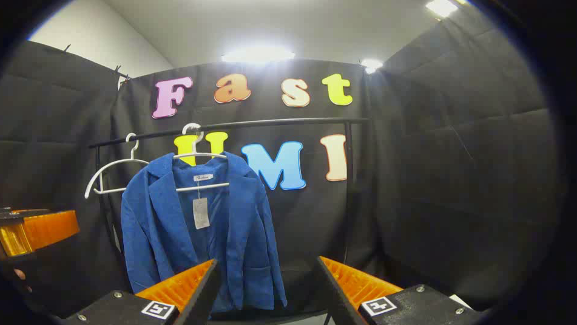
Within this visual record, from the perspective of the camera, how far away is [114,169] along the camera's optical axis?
2.492ft

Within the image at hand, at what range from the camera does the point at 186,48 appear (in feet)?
6.051

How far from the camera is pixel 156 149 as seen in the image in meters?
0.914

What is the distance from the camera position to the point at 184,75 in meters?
0.999

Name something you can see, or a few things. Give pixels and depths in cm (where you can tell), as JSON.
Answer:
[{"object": "blue jacket", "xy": [204, 236], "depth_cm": 44.8}, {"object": "black rail", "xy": [276, 123], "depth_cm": 47.5}, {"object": "white hanger", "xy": [198, 156]}]

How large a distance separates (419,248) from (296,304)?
0.820m

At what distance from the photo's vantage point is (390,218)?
90.7cm

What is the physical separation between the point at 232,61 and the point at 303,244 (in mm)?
1343

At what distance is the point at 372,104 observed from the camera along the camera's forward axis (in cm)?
120.3

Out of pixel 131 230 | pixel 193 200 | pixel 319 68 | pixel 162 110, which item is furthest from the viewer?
pixel 319 68

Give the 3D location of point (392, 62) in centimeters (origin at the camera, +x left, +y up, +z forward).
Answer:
(-70.8, 74.7, 98.7)

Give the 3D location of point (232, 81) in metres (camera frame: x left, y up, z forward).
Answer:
(0.327, 0.574, 1.068)

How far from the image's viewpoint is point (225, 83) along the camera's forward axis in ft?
3.472

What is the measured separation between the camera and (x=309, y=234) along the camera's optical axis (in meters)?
1.012

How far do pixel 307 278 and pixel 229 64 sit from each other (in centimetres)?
157.4

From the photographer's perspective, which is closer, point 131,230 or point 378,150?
point 131,230

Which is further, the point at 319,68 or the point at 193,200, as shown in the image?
the point at 319,68

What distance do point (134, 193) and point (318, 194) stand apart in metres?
0.910
